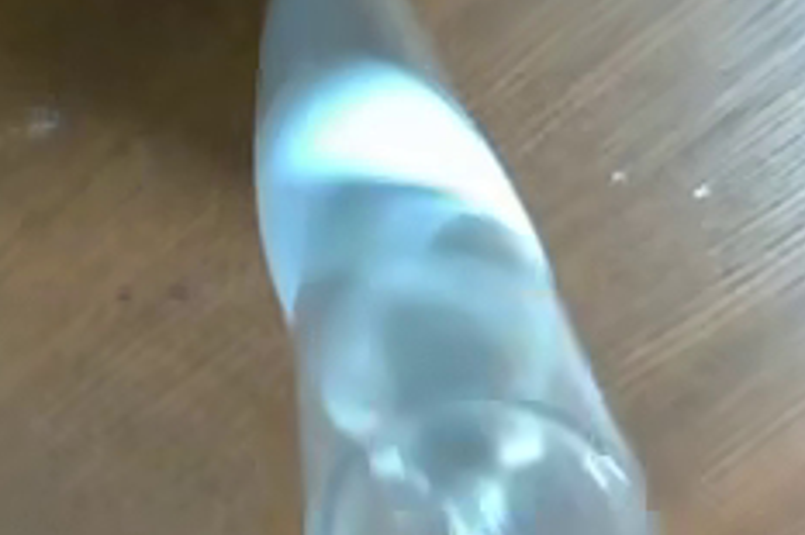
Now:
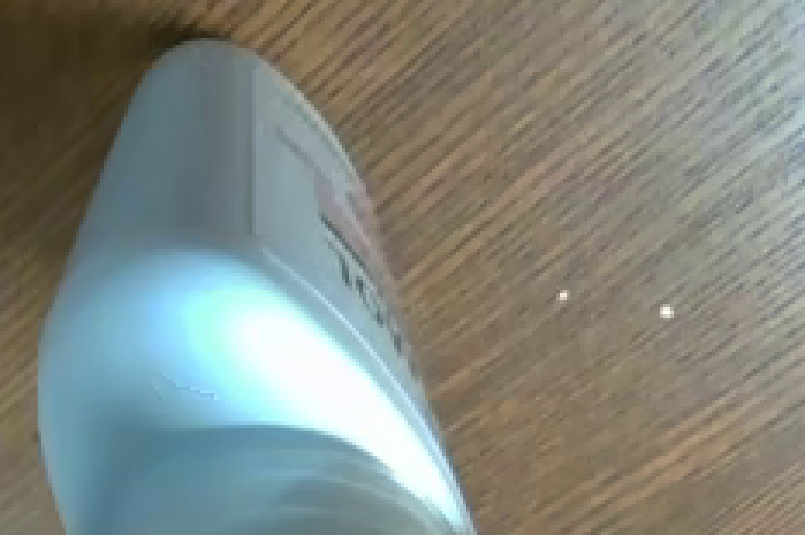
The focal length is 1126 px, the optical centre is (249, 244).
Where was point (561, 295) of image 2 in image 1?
[616, 175]
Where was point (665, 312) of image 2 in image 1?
[700, 192]
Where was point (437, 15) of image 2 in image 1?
out of view
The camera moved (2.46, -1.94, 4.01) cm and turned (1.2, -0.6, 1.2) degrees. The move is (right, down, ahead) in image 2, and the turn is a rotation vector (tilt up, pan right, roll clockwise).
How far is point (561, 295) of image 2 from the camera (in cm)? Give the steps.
Match in image 1: (616, 175)
Lens distortion: small
Without the rotation = (616, 175) rotated by (-1.2, 0.6, -1.2) degrees = (627, 191)
Parallax in y = 191 - 295 = -104 px
Pixels from centre = 191 - 244 = -53 px
Depth = (focal length * move down - pixels from centre * move ahead) / parallax = (1126 * (-1.94) - (-53) * 4.01) / (-104) = (-2184.44 - (-212.53)) / (-104) = -1971.91 / (-104) = 19.0 cm
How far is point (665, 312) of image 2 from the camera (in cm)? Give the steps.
Match in image 1: (700, 192)
Lens distortion: small
Without the rotation = (700, 192) rotated by (-1.2, 0.6, -1.2) degrees = (712, 206)
Parallax in y = 206 - 312 = -106 px
Pixels from centre = 206 - 244 = -38 px
Depth = (focal length * move down - pixels from centre * move ahead) / parallax = (1126 * (-1.94) - (-38) * 4.01) / (-106) = (-2184.44 - (-152.38)) / (-106) = -2032.06 / (-106) = 19.2 cm
